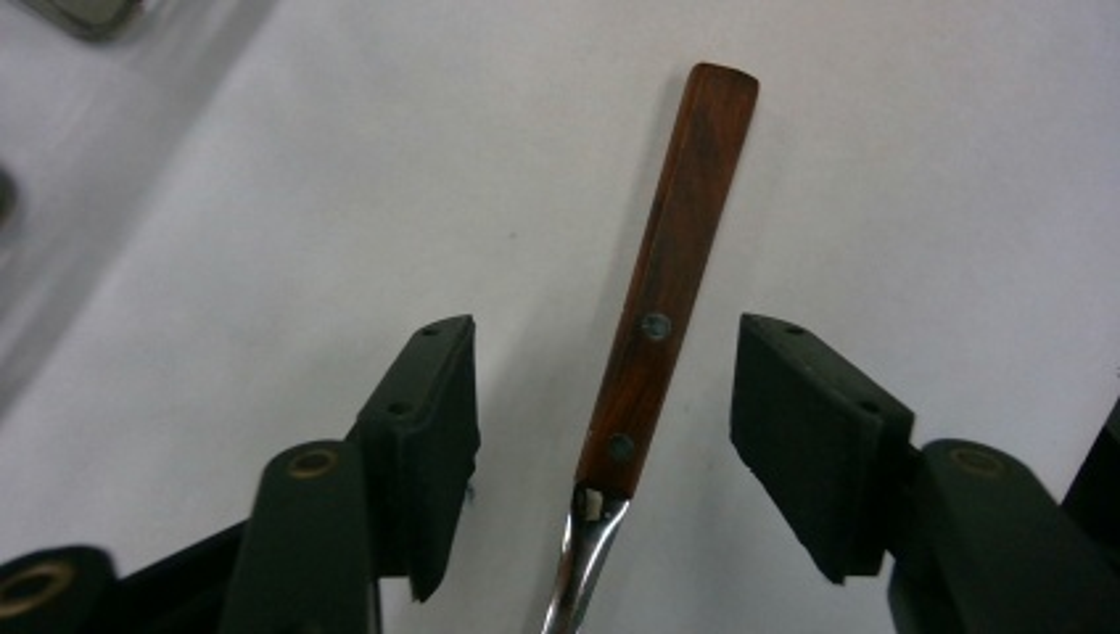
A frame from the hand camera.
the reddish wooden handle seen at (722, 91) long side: 9.6 centimeters
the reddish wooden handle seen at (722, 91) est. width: 1.4 centimeters
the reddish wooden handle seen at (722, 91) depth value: 12.7 centimeters
